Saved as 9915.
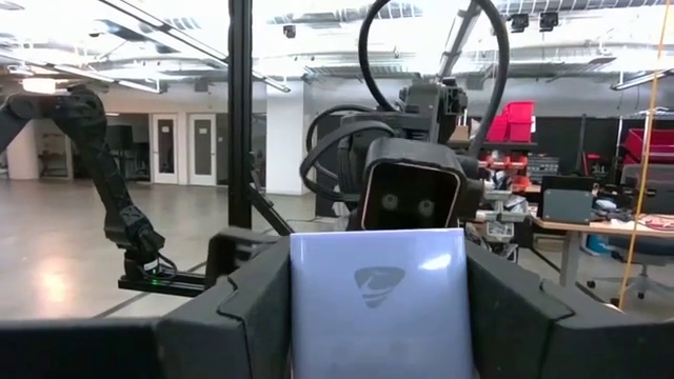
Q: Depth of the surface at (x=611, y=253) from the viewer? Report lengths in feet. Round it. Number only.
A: 10
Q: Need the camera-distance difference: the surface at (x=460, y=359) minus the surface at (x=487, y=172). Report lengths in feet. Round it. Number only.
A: -6
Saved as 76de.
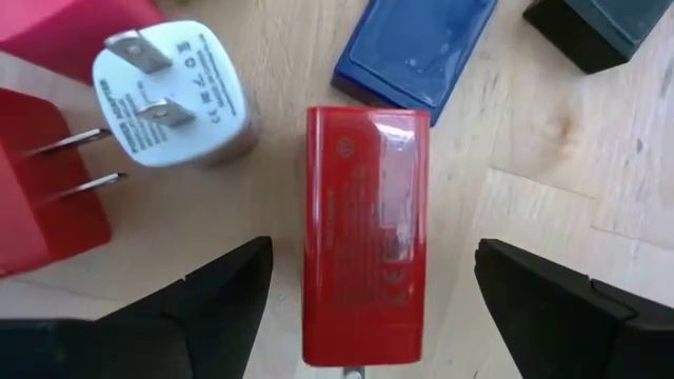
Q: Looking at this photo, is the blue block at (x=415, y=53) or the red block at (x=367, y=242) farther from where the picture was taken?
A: blue block
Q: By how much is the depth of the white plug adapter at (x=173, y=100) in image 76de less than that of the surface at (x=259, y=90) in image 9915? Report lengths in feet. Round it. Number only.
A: 17
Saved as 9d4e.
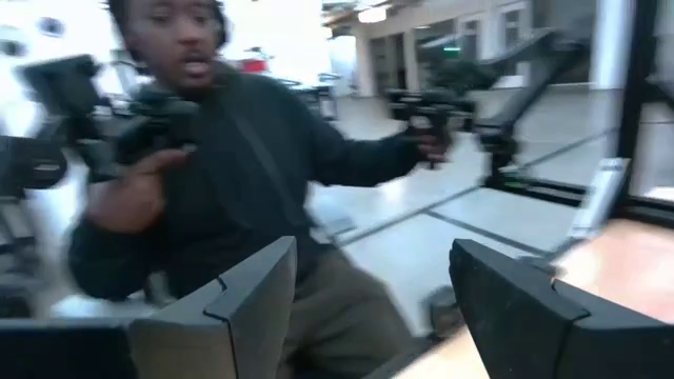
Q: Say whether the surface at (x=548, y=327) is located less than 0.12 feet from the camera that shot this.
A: no
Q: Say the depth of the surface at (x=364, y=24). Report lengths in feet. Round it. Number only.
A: 16
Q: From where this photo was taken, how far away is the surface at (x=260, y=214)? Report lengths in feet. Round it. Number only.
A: 2
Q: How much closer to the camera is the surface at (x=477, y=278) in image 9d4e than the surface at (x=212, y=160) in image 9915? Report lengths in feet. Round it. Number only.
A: 18
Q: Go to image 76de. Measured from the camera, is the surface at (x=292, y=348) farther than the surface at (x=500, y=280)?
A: yes
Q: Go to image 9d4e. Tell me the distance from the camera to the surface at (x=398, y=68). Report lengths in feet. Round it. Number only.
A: 17
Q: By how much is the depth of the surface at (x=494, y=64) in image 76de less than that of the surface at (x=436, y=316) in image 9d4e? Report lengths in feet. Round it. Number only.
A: 1
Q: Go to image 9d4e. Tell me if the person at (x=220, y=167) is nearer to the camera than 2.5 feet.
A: yes
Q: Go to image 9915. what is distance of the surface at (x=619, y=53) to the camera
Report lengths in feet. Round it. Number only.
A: 14
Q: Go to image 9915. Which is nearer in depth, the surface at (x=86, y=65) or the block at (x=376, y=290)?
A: block at (x=376, y=290)
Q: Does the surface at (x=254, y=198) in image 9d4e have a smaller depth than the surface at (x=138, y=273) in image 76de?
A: no
